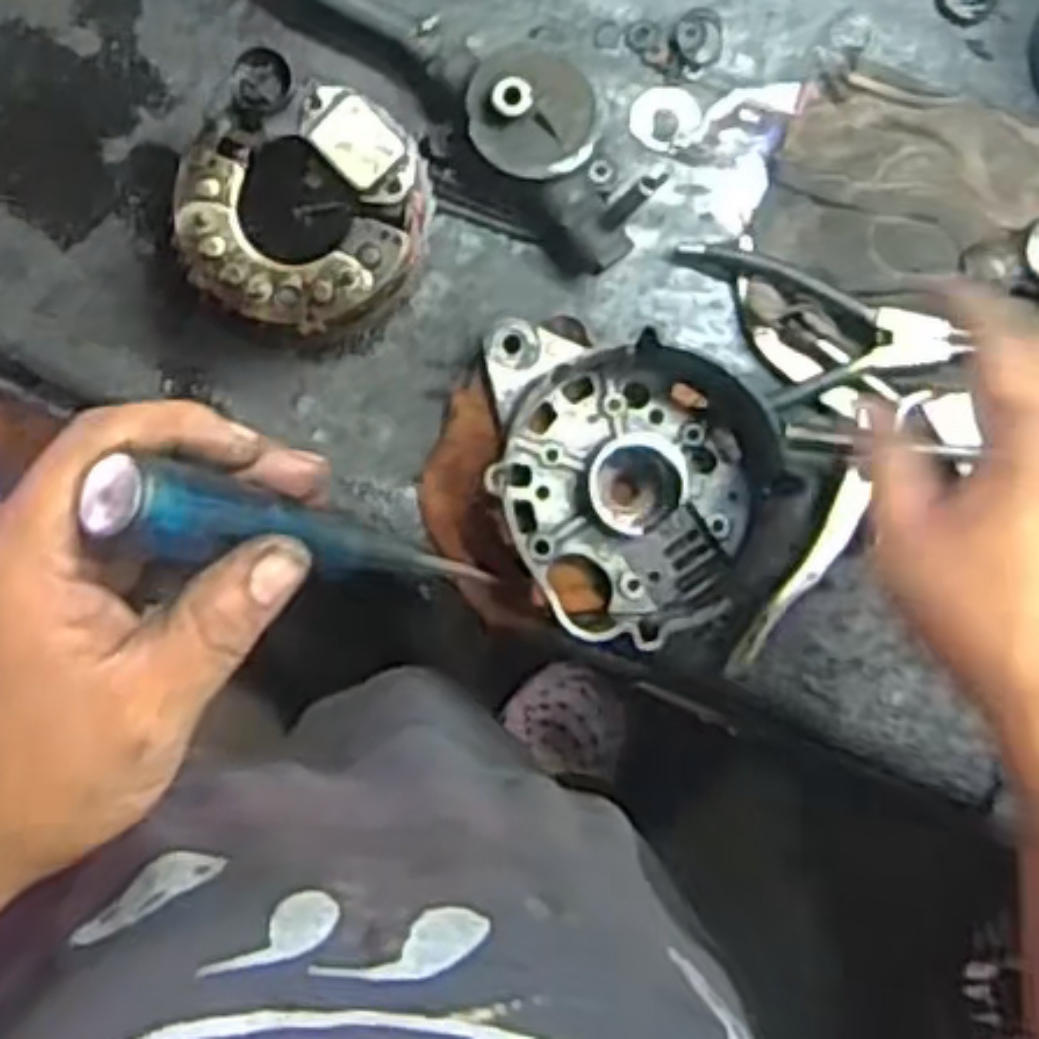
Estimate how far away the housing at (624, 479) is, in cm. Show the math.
Edges: (643, 339), (643, 657)
Actual size ~ 14.9 cm
Apparent size = 657 - 339 = 318 px
Focal length ~ 1340 px
Depth = focal length * actual size / apparent size = 1340 * 14.9 / 318 = 62.8 cm
